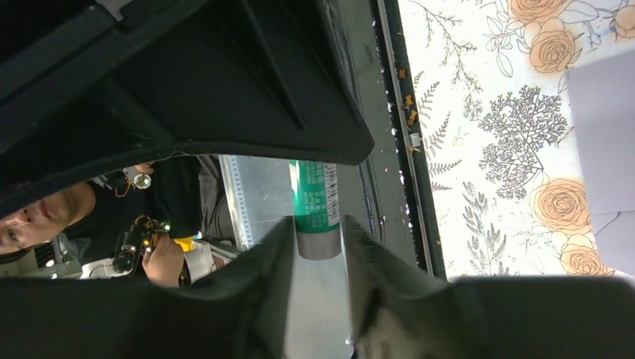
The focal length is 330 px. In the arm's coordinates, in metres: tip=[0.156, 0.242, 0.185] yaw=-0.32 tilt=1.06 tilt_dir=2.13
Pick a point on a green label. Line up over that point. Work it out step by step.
Green label: pixel (314, 176)
Going straight down, the gripper lands at: (509, 167)
Offset right in the image ≈ 0.011 m, after correcting for the viewing angle (in raw pixels, the point is left of the landing spot)
Offset up in the image ≈ 0.026 m, after correcting for the viewing angle (in raw pixels, the point is below the landing spot)
Image right, in the arm's axes = (cos(yaw), sin(yaw)) = (cos(-0.32), sin(-0.32)) = (0.949, -0.315)
Image up, in the arm's axes = (-sin(yaw), cos(yaw)) = (0.315, 0.949)
Move = offset right × image right + offset up × image up = 0.011 × (0.949, -0.315) + 0.026 × (0.315, 0.949) = (0.019, 0.021) m
Target = tip + move = (0.156, 0.242) + (0.019, 0.021) = (0.175, 0.263) m
Distance to move = √(0.019² + 0.021²) = 0.028 m
Lined up to begin with (within 0.02 m)? 0.028 ≥ 0.02, so no
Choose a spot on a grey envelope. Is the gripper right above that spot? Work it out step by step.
Grey envelope: pixel (600, 82)
Going straight down, the gripper lands at: (509, 167)
Offset right in the image ≈ 0.046 m
Offset up in the image ≈ 0.063 m
Image right, in the arm's axes = (cos(yaw), sin(yaw)) = (cos(-0.32), sin(-0.32)) = (0.949, -0.315)
Image up, in the arm's axes = (-sin(yaw), cos(yaw)) = (0.315, 0.949)
Move = offset right × image right + offset up × image up = 0.046 × (0.949, -0.315) + 0.063 × (0.315, 0.949) = (0.063, 0.045) m
Target = tip + move = (0.156, 0.242) + (0.063, 0.045) = (0.219, 0.287) m
Distance to move = √(0.063² + 0.045²) = 0.077 m
Lined up (within 0.02 m)? 0.077 ≥ 0.02, so no
